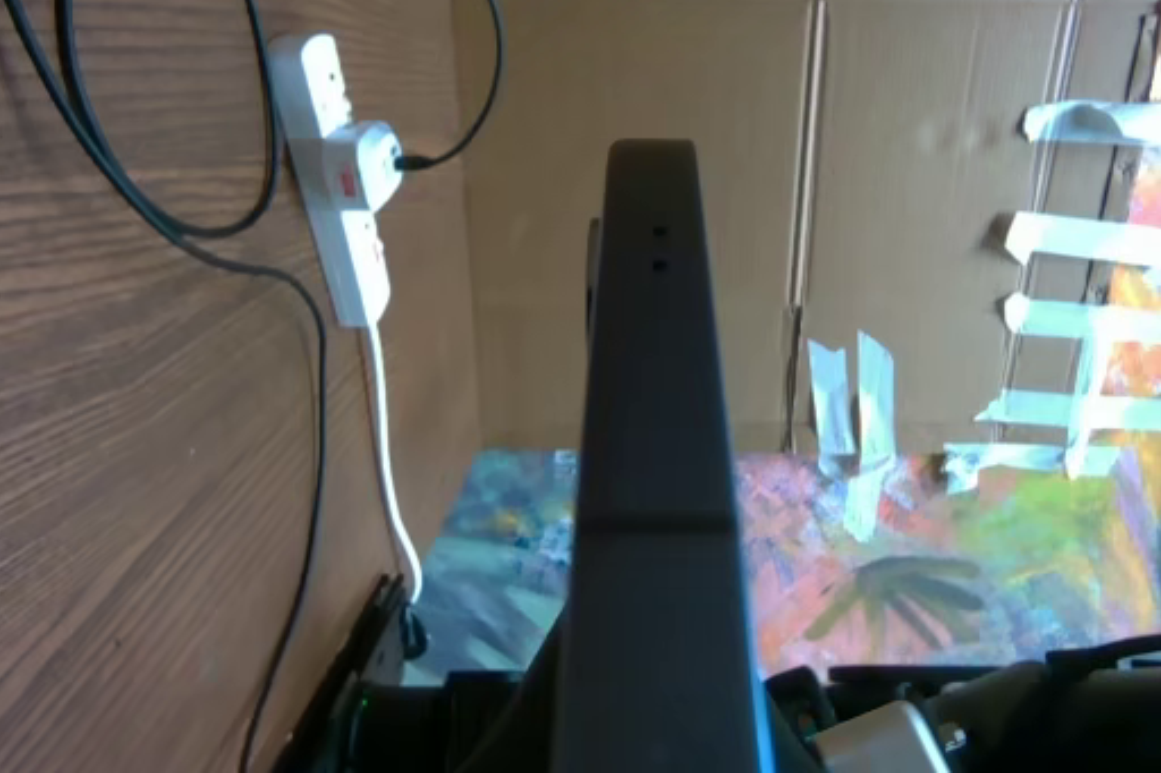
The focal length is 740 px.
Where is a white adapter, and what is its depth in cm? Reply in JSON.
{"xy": [343, 153], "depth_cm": 47.3}
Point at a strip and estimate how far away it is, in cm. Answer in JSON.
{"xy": [1109, 241], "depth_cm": 98.8}
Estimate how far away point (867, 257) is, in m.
1.001
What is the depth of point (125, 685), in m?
0.332
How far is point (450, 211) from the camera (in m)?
0.877
